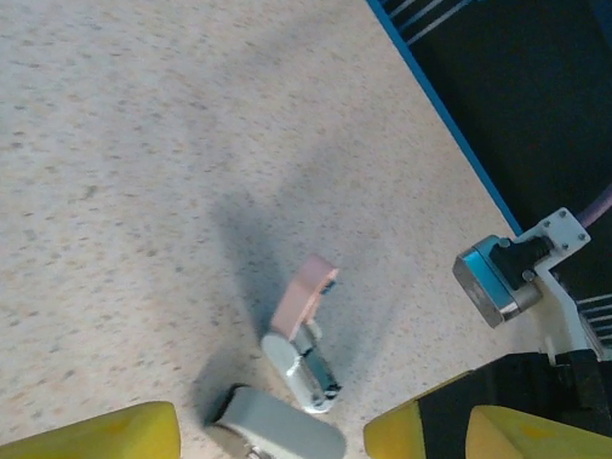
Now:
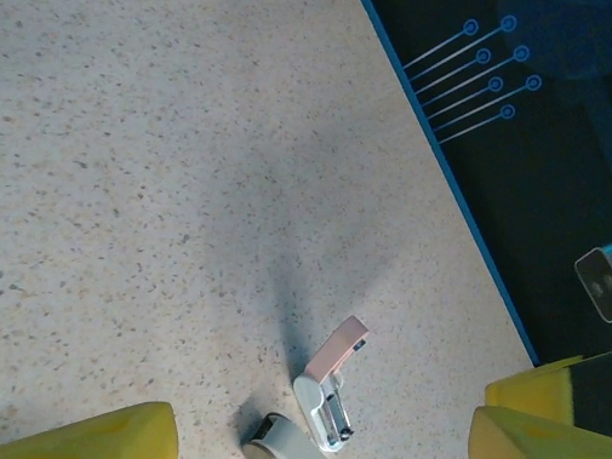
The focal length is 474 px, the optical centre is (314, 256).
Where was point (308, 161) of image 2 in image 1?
[245, 79]
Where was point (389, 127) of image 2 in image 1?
[343, 30]
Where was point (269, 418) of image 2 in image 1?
[233, 391]
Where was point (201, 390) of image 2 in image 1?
[142, 372]
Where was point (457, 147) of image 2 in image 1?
[428, 45]
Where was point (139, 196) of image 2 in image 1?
[15, 146]
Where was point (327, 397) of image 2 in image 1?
[304, 353]
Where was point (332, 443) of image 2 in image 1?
[319, 404]
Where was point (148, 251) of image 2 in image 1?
[39, 213]
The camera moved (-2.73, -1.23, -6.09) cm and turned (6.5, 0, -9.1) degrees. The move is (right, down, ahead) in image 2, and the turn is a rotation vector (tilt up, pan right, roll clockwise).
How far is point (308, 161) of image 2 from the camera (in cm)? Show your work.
Match in image 1: (245, 79)
Lens distortion: small
Without the rotation = (245, 79) rotated by (-6.5, 0, 9.1) degrees = (271, 130)
Disparity in x = 271 - 308 = -37 px
Pixels from centre = 271 - 314 = -43 px
Depth = (focal length * move right - pixels from centre * move ahead) / disparity = (474 * (-2.73) - (-43) * (-6.09)) / (-37) = (-1294.02 - 261.87) / (-37) = -1555.89 / (-37) = 42.1 cm
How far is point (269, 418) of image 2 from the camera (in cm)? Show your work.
Match in image 1: (233, 391)
Lens distortion: small
Without the rotation = (233, 391) rotated by (-6.5, 0, 9.1) degrees = (204, 436)
Disparity in x = 204 - 269 = -65 px
Pixels from centre = 204 - 314 = -110 px
Depth = (focal length * move right - pixels from centre * move ahead) / disparity = (474 * (-2.73) - (-110) * (-6.09)) / (-65) = (-1294.02 - 669.9) / (-65) = -1963.92 / (-65) = 30.2 cm
